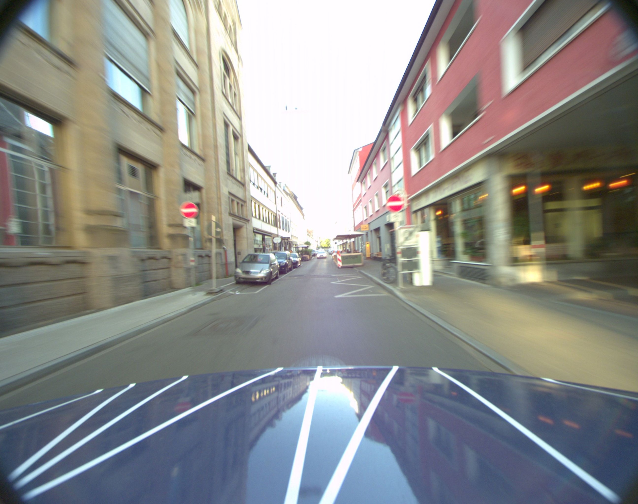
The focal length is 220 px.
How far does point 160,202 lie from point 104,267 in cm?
429

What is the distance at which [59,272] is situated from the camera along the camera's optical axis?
18.8ft

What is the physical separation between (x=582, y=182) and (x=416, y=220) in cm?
613

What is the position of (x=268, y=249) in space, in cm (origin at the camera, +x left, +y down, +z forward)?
(605, -62, 2604)

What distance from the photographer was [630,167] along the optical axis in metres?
6.20

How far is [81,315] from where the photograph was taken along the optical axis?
6195 mm

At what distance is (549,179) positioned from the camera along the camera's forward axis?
6237 millimetres

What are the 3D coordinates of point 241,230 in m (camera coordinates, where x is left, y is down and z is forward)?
(6.23, -1.85, 17.64)

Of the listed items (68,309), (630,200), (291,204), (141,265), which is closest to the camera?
(68,309)

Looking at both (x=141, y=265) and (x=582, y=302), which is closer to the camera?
(x=582, y=302)

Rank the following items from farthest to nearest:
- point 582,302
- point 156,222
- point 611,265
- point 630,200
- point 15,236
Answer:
point 15,236 > point 630,200 > point 156,222 > point 611,265 > point 582,302

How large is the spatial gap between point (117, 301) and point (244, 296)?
12.5 feet

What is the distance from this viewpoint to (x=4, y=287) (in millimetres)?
4755

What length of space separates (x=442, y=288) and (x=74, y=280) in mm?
10936

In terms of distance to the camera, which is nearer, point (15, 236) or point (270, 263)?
point (270, 263)

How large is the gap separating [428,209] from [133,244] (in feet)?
41.3

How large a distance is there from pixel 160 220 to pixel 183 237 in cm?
109

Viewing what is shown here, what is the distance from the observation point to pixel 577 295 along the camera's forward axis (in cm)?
534

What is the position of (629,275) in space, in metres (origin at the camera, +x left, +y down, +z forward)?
(-8.64, 0.58, 6.26)

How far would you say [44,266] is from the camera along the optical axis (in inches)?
213

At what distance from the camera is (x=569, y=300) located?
5.12 m

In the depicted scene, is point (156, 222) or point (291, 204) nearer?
point (156, 222)

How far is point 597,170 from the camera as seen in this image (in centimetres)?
621
